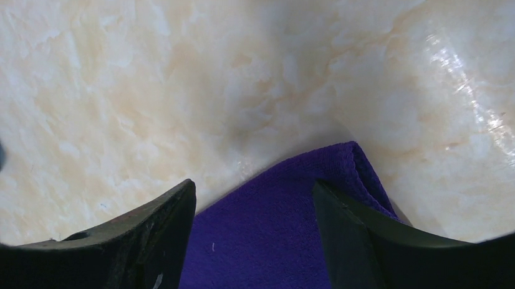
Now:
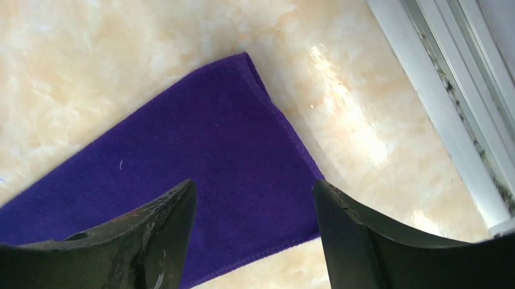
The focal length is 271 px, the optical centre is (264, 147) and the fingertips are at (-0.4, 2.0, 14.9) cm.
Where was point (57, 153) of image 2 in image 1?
[143, 187]
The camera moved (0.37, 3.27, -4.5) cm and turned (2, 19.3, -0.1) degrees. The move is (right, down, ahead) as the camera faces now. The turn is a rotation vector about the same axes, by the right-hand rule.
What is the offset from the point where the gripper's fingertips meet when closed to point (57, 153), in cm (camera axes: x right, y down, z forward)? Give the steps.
Same point in image 1: (143, 187)
Lens distortion: small
Without the rotation = (143, 187) rotated by (-2, -19.3, 0.1) degrees = (6, 208)
Shift in y = 208 - 153 = 55 px
Pixels from centre = 208 - 147 = 61 px
Depth = (focal length * move down - pixels from centre * move ahead) / shift = (271 * 3.27 - 61 * (-4.5)) / 55 = (886.17 - (-274.5)) / 55 = 1160.67 / 55 = 21.1 cm
Right of the camera ~ -16.4 cm
Down from the camera ~ 0.5 cm
From the fingertips = (right, down, depth) - fingertips = (-16.4, 0.5, 21.1) - (-0.4, 2.0, 14.9) = (-16.0, -1.5, 6.2) cm
Would the fingertips close on that exact spot? no
